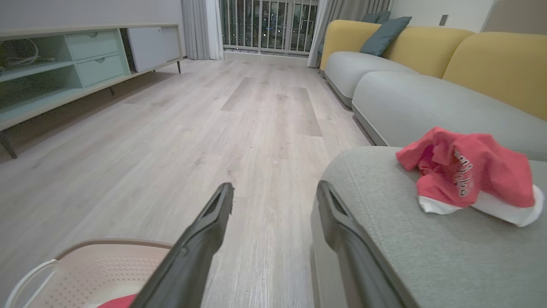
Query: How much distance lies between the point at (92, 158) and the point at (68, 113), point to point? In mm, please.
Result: 766 mm
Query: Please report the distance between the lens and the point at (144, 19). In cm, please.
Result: 231.5 cm
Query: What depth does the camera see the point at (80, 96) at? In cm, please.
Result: 123.9 cm
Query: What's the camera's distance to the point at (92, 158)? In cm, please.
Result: 101.1 cm
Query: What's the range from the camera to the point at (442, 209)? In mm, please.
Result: 294 mm
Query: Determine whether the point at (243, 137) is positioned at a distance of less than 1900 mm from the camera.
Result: yes
